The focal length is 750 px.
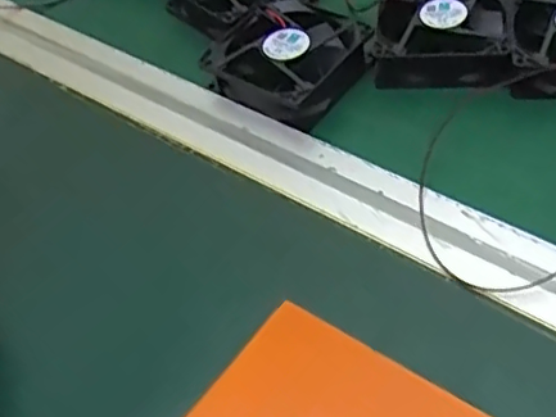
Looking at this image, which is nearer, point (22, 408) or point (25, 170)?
point (25, 170)

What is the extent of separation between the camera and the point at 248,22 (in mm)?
478

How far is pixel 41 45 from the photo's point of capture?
58.6 cm

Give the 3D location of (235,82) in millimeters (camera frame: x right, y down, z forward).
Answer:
(-25, -75, 450)

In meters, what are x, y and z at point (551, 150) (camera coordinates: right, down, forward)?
(0.165, -0.035, 0.440)

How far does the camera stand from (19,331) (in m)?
0.577

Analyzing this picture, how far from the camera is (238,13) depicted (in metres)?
0.477

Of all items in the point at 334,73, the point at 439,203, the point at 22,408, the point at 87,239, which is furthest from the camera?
the point at 22,408

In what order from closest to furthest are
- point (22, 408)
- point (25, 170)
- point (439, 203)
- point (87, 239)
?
point (439, 203)
point (25, 170)
point (87, 239)
point (22, 408)

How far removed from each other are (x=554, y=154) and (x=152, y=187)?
0.300 m

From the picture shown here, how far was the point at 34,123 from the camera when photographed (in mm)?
545

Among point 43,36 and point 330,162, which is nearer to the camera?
point 330,162

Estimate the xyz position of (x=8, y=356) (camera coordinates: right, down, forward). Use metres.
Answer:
(-0.202, 0.111, 0.585)

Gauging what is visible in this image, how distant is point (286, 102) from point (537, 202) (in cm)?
16.5

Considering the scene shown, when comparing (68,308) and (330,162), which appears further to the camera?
(68,308)

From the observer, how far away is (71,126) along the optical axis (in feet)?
1.709

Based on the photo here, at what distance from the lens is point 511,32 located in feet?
1.403

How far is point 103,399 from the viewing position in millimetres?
675

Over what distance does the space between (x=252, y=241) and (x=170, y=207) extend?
92 millimetres

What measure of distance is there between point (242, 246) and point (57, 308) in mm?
162

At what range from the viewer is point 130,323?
2.134ft

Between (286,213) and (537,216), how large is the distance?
0.268 m

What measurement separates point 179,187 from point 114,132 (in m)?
0.085
